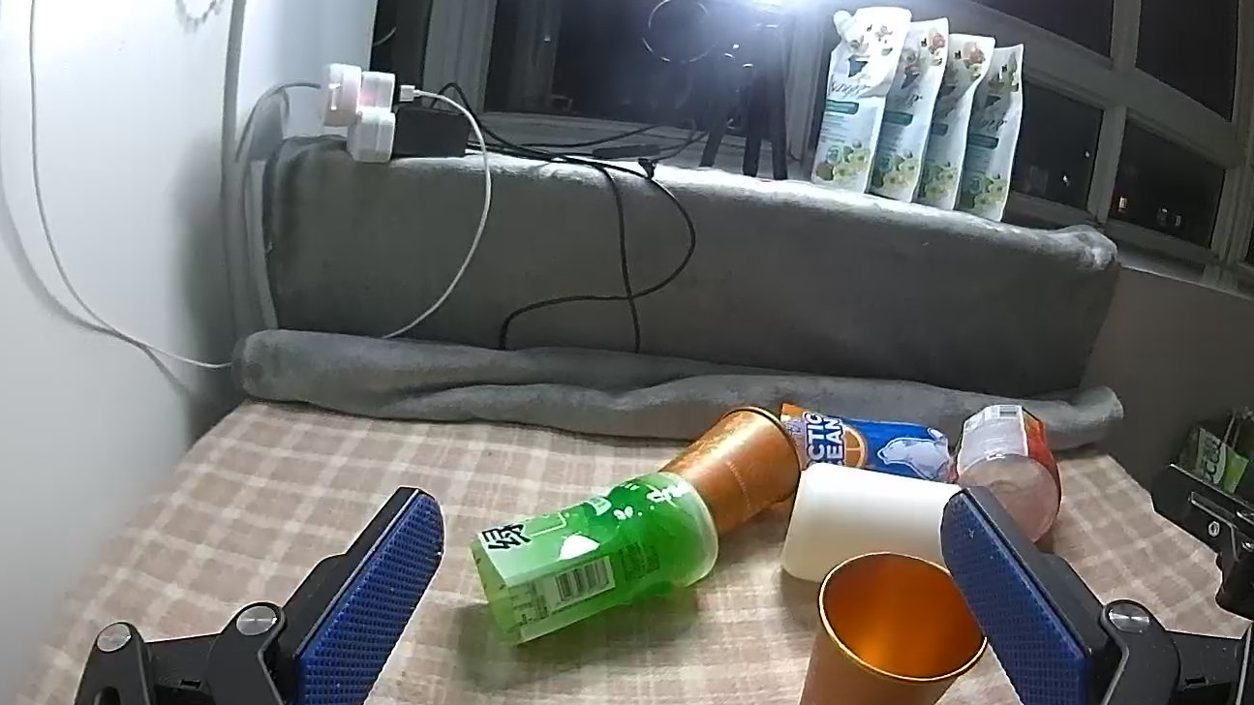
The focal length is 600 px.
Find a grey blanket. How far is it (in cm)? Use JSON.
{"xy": [577, 390], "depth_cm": 45.5}
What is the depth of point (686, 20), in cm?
111.6
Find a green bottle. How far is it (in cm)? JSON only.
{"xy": [647, 538], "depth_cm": 27.8}
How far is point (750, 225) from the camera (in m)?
0.465
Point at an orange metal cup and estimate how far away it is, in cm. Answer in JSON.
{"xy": [744, 464], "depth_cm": 34.9}
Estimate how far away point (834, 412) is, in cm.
47.5
